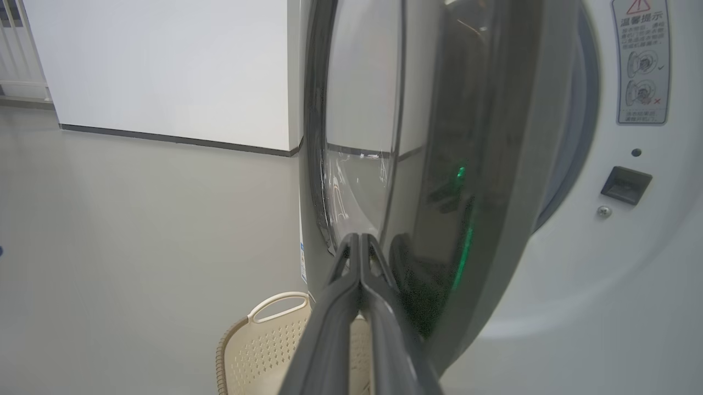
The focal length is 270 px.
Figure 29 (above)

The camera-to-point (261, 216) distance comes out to 92 centimeters.
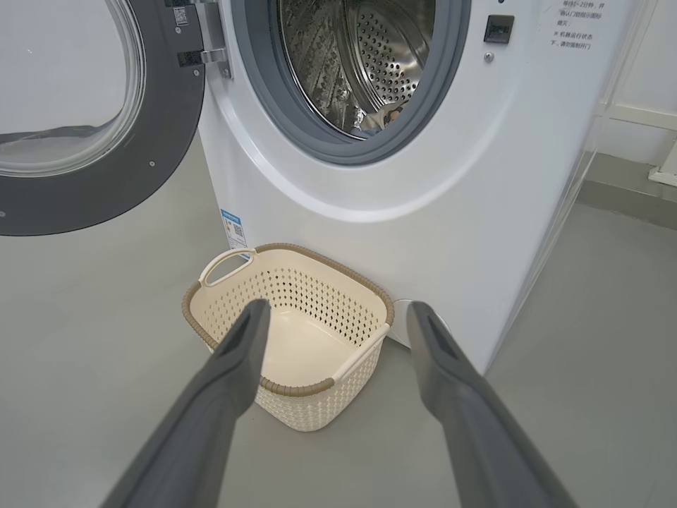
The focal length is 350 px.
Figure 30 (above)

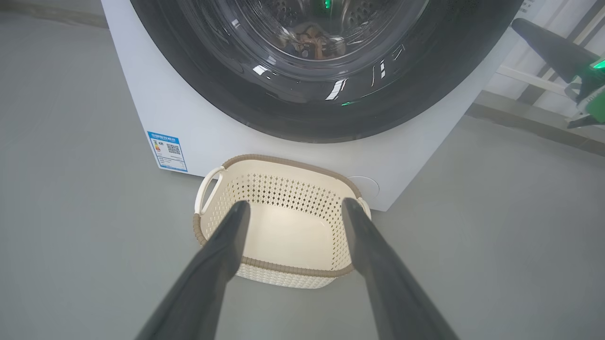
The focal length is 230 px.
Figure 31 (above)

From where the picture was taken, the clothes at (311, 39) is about 34 centimeters away.
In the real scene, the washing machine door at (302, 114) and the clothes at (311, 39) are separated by 11 centimeters, point to point.
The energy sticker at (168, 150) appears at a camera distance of 48 centimeters.
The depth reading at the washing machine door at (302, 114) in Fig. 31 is 36 centimeters.
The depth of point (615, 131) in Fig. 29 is 15 centimeters.
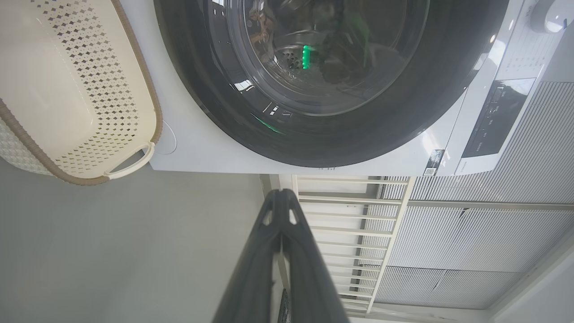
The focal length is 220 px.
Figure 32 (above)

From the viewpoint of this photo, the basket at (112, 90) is 40 centimeters away.
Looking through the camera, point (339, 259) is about 211 centimeters away.
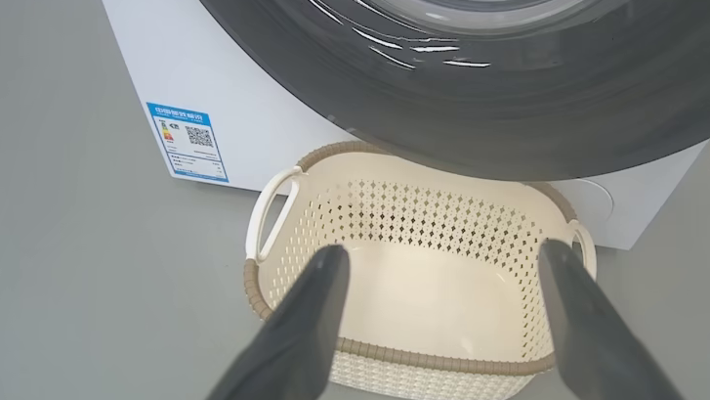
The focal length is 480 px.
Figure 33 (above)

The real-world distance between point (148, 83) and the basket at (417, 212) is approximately 29 centimeters.
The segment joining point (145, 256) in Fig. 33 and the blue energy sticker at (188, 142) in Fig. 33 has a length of 13 centimeters.
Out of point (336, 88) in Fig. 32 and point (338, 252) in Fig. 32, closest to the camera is point (336, 88) in Fig. 32.
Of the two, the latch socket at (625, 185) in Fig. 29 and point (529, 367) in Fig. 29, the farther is point (529, 367) in Fig. 29.
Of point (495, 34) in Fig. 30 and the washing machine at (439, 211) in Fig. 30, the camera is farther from the washing machine at (439, 211) in Fig. 30.
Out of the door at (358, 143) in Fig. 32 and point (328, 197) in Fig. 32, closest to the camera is the door at (358, 143) in Fig. 32.
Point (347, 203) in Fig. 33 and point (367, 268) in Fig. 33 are 8 centimeters apart.
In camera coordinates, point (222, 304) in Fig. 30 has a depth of 54 centimeters.
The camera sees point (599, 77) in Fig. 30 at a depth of 25 centimeters.
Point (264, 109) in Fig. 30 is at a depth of 50 centimeters.
